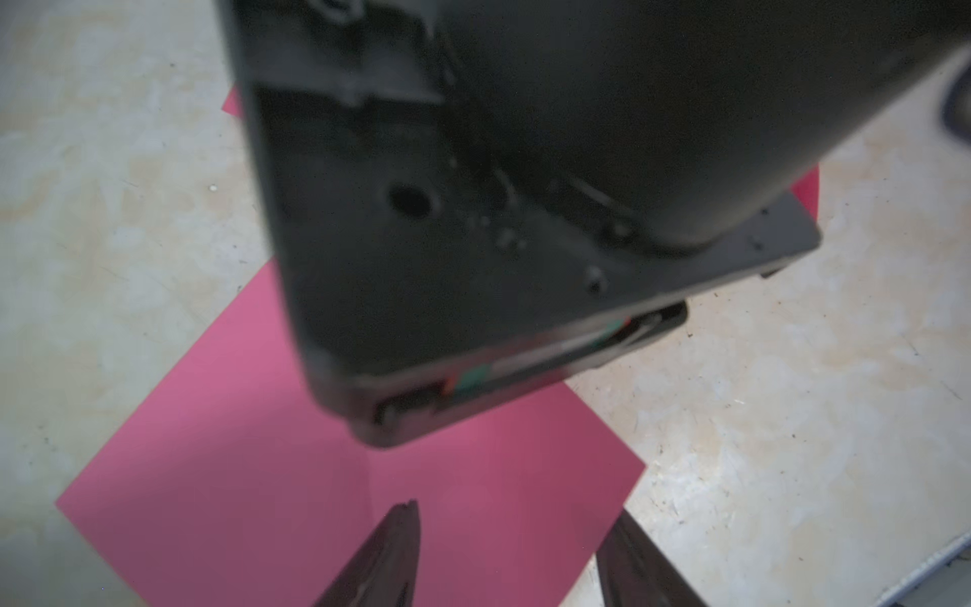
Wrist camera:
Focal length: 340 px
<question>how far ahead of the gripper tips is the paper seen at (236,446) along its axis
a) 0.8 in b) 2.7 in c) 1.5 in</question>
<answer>c) 1.5 in</answer>
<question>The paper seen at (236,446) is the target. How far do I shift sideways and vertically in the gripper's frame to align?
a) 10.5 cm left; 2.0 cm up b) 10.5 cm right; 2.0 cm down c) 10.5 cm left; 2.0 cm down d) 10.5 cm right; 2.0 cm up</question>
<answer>c) 10.5 cm left; 2.0 cm down</answer>
